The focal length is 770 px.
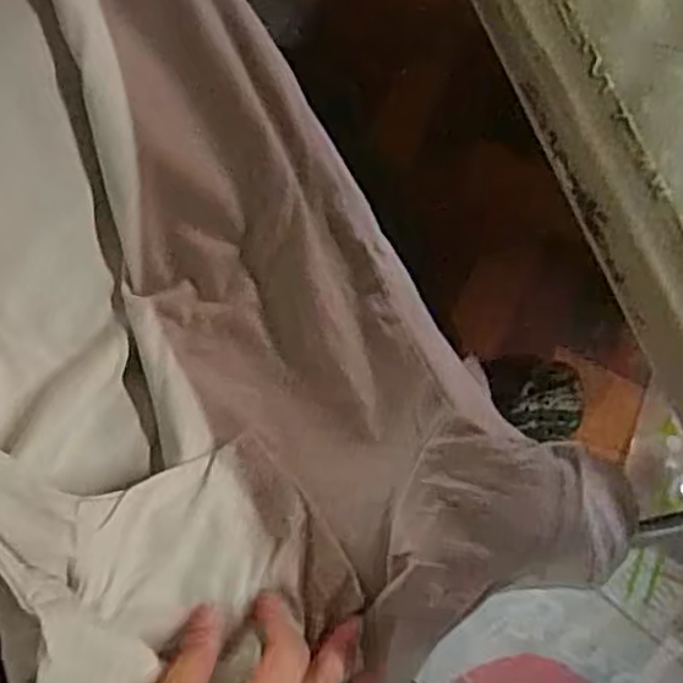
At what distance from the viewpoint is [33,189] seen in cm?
44.5

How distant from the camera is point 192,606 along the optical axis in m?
0.43

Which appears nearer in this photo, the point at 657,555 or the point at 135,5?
the point at 135,5

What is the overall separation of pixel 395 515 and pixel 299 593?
0.07 metres

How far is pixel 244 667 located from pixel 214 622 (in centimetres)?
2.7

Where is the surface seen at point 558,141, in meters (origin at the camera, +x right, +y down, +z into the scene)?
(0.088, -0.082, 0.311)

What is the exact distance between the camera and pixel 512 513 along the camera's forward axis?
501 mm

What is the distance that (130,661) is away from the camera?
0.39 meters

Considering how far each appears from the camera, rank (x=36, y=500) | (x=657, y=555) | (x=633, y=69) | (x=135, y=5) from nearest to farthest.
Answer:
1. (x=633, y=69)
2. (x=36, y=500)
3. (x=135, y=5)
4. (x=657, y=555)

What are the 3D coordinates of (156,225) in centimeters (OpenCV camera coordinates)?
(-11.7, -7.4, 47.3)

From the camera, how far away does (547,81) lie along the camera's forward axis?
29.8 cm

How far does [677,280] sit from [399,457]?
225 mm

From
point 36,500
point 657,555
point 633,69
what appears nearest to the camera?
point 633,69

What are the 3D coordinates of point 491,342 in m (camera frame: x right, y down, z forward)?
(0.210, -0.005, 1.115)

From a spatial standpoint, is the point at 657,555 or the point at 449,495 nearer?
the point at 449,495

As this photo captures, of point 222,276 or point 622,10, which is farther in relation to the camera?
point 222,276

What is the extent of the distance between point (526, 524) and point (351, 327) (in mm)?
164

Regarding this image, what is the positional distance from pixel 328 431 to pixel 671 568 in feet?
2.46

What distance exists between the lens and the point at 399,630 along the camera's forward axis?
1.562 ft

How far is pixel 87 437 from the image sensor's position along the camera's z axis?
0.44 meters

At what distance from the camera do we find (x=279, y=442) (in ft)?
1.54

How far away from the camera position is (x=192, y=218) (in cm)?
47.9

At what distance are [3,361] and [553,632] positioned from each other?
2.738 ft
